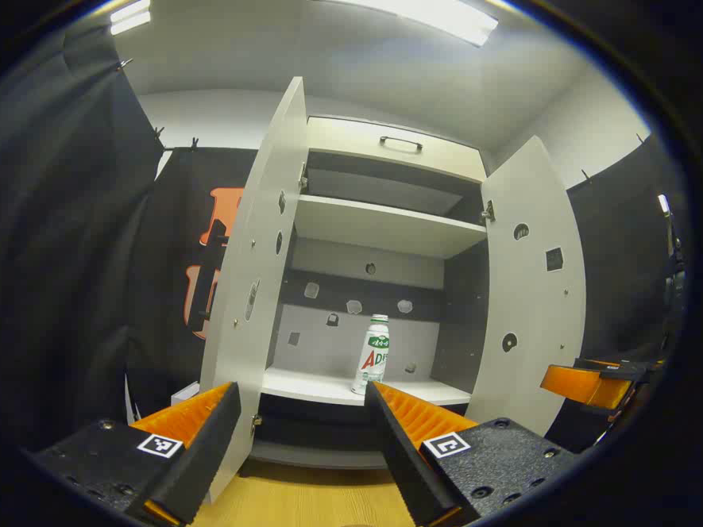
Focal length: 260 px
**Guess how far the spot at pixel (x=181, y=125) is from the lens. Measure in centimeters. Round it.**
153 cm

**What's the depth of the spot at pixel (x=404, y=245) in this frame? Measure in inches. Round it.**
29 in

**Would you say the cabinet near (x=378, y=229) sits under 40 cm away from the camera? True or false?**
false

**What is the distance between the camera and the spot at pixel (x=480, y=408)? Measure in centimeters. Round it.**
40 cm

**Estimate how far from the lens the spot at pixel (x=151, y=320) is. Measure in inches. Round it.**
29 in

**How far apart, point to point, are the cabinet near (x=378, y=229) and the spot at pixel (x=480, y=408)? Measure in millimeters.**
547 mm

